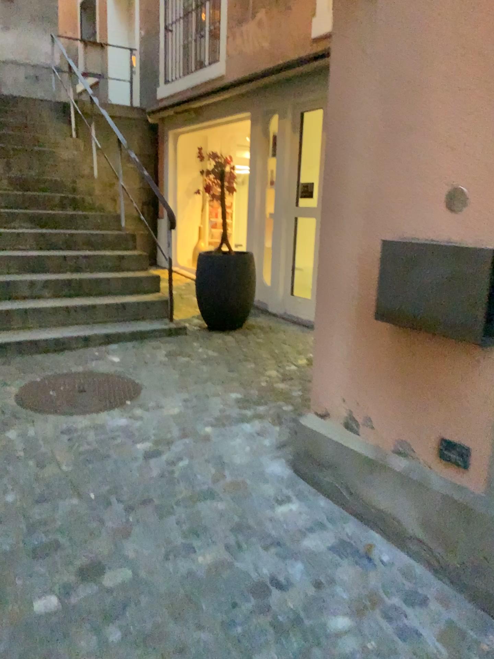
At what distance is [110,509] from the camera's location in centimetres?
215

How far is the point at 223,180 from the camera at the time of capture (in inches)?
185

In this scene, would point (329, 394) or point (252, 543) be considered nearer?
point (252, 543)

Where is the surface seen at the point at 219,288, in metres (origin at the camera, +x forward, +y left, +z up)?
(4.61, 0.23, 0.29)

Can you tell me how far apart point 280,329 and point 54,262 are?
2.13 metres

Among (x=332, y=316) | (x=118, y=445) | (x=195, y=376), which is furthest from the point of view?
(x=195, y=376)

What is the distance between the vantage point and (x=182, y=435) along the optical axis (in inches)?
111

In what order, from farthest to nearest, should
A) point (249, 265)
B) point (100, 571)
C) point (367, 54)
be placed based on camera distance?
point (249, 265), point (367, 54), point (100, 571)

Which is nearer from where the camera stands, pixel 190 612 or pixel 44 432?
pixel 190 612

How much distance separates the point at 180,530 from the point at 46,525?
0.50 m

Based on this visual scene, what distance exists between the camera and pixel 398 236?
191 cm

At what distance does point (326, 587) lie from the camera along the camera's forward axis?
1.80 m

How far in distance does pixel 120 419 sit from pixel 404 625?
5.94 ft

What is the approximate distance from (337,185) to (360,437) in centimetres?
99

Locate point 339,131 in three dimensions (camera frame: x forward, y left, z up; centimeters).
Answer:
(210, -36, 73)

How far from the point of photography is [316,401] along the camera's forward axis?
231 cm

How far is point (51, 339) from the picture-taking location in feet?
13.6

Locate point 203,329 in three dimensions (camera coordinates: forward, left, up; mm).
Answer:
(4781, 373, -63)

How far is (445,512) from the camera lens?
5.89 feet

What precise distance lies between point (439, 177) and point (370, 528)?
4.24ft

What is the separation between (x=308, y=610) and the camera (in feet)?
5.57

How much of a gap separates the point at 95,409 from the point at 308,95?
127 inches

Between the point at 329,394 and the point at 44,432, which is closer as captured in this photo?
the point at 329,394
